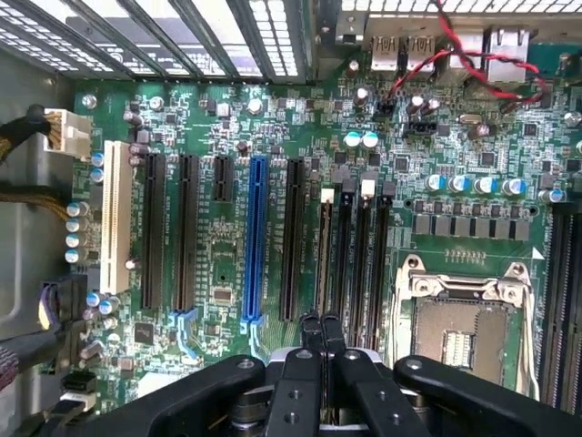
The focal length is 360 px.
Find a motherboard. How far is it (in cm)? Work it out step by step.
Position in the image: (235, 209)
Endpoints: (68, 241), (552, 224)
Apparent size = sqrt((552 - 68)**2 + (241 - 224)**2) = 484 px
True size ~ 27.3 cm
Depth = focal length * true size / apparent size = 360 * 27.3 / 484 = 20.3 cm
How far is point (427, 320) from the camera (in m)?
0.198
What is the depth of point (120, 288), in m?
0.205
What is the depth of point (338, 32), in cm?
17.2
